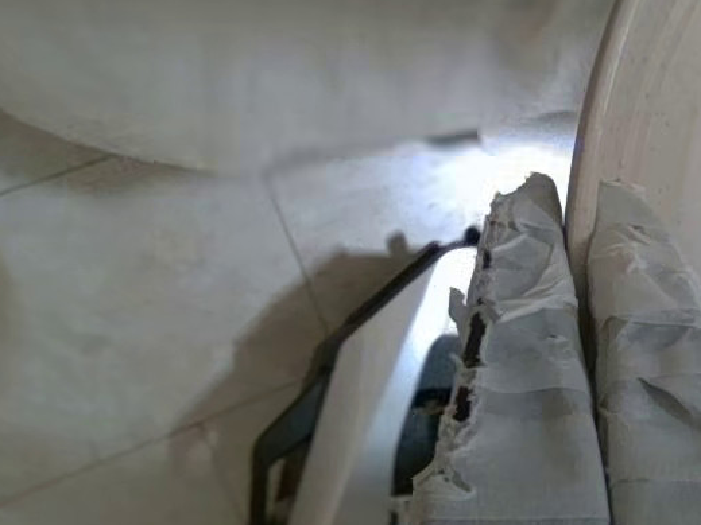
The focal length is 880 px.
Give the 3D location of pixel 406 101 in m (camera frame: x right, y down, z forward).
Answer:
(0.051, -0.139, 0.760)

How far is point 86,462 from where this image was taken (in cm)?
108.8

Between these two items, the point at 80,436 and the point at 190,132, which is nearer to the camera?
the point at 190,132

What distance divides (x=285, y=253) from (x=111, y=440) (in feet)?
0.977

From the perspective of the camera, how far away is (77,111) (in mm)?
710

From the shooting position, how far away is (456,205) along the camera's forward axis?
1.132 metres

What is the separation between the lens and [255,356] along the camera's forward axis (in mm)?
1107

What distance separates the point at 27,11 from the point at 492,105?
0.375 metres

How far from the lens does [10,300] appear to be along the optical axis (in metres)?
1.068

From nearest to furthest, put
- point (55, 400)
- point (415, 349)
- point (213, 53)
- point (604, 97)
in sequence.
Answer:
1. point (604, 97)
2. point (213, 53)
3. point (415, 349)
4. point (55, 400)

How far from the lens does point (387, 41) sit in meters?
0.702

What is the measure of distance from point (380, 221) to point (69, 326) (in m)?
0.382

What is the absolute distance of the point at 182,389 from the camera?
1097mm

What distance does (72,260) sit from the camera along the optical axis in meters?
1.074

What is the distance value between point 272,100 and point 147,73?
97mm

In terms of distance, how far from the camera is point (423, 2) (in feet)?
2.235

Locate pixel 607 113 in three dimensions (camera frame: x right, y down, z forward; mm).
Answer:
(38, -22, 126)

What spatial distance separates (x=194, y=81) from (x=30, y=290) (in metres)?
0.471

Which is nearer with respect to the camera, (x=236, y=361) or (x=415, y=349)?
(x=415, y=349)

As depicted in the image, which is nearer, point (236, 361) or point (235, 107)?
point (235, 107)

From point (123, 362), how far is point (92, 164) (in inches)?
9.16

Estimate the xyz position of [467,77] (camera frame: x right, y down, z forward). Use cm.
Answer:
(10.3, -16.0, 75.3)

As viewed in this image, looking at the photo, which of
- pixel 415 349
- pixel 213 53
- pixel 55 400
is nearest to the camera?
pixel 213 53
